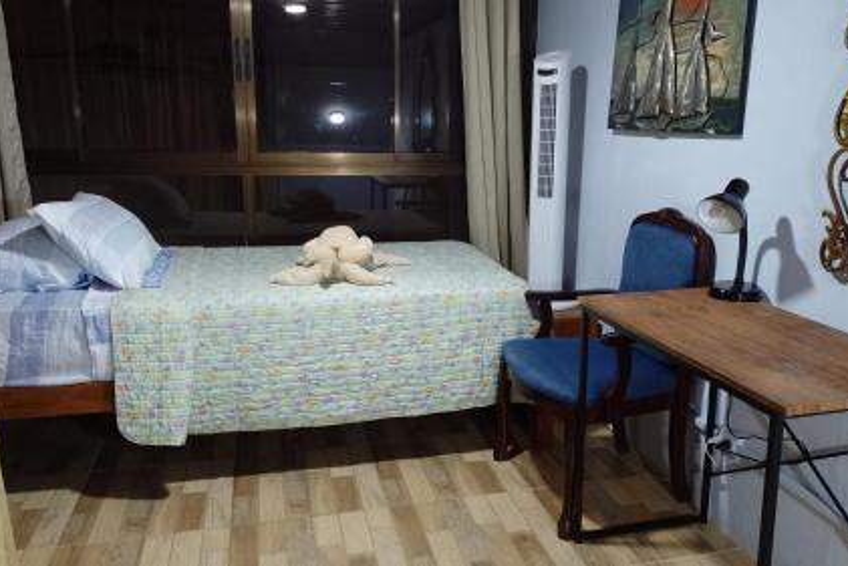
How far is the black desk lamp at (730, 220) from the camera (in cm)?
201.0
